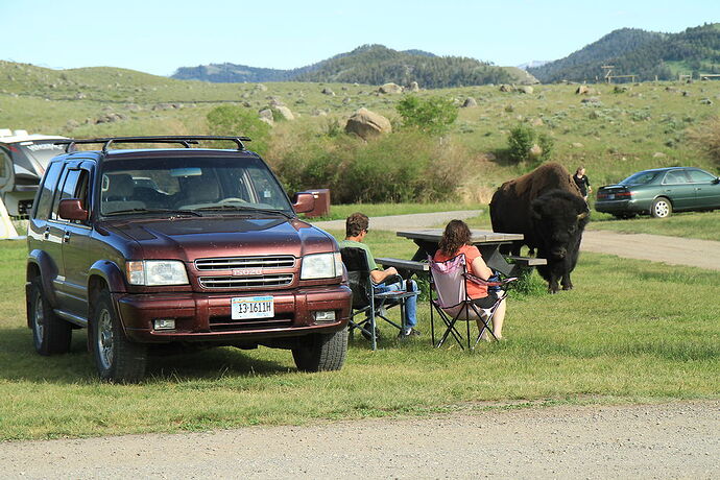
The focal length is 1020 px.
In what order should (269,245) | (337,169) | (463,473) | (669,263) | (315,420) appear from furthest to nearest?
(337,169)
(669,263)
(269,245)
(315,420)
(463,473)

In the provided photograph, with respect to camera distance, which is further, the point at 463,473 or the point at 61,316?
the point at 61,316

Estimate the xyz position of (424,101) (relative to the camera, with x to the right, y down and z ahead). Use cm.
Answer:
(427, -919, 6756)

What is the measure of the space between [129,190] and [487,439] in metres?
4.59

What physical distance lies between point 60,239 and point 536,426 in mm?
5582

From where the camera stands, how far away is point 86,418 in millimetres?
7059

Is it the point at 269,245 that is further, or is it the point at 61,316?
the point at 61,316

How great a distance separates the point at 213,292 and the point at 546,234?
26.3 feet

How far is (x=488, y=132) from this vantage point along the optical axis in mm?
73000

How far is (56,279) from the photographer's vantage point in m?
10.4

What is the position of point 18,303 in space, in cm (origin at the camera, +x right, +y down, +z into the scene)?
(-525, 97, 1560)

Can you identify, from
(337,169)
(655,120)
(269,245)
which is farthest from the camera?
(655,120)

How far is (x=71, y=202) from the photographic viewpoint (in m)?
9.15

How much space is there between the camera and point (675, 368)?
888 cm

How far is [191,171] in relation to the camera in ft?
31.6

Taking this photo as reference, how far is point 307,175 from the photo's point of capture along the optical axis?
45531 mm

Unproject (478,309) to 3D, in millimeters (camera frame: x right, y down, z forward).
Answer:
(1203, 705, 10320)

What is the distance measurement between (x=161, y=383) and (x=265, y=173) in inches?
94.4

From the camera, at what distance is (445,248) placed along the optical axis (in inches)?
406

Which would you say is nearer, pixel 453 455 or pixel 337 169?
pixel 453 455

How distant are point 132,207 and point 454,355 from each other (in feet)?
11.1

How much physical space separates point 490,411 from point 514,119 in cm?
7399

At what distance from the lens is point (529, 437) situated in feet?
21.0
